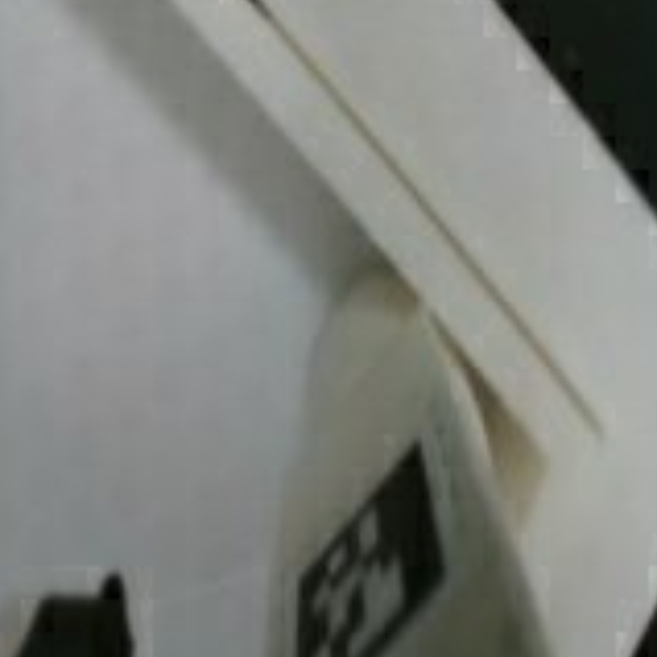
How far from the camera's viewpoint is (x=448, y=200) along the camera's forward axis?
0.352 ft

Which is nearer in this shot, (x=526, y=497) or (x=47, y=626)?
(x=47, y=626)

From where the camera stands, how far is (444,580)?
68mm

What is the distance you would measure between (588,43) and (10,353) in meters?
0.123

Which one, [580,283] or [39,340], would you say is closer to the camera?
[580,283]

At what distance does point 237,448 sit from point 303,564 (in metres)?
0.065

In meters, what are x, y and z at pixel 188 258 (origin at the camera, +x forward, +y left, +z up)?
(0.133, 0.028, 0.008)

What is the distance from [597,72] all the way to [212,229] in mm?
80

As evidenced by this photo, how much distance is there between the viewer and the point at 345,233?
13.3 cm

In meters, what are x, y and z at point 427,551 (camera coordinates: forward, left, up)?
(0.072, -0.011, -0.014)

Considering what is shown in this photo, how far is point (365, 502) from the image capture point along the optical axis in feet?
0.249

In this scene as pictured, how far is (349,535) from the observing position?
2.92 inches

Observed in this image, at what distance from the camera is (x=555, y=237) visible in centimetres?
10.9

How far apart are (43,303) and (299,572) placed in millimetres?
81

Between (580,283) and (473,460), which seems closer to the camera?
(473,460)

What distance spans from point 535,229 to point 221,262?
0.062m

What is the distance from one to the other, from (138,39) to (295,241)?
0.121 ft

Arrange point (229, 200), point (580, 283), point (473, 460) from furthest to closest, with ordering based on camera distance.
point (229, 200) → point (580, 283) → point (473, 460)

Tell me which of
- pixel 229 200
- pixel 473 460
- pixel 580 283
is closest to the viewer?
pixel 473 460

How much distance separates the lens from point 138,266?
0.438ft

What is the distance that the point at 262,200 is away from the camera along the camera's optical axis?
0.132 meters

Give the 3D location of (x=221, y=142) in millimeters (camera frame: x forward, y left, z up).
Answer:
(129, 21, 21)

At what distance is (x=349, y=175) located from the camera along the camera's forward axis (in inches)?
4.12
